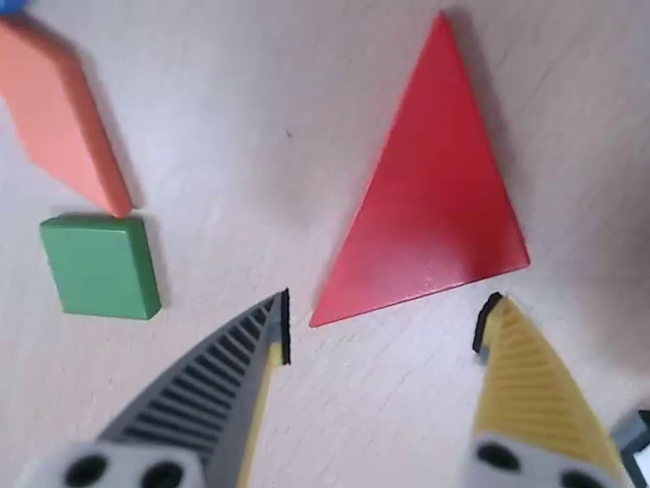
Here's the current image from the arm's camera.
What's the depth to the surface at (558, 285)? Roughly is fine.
13 cm
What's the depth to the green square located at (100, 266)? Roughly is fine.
16 cm
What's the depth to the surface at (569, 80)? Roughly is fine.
11 cm
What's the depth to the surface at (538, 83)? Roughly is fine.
11 cm
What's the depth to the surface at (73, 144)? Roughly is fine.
15 cm
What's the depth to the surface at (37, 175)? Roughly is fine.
16 cm
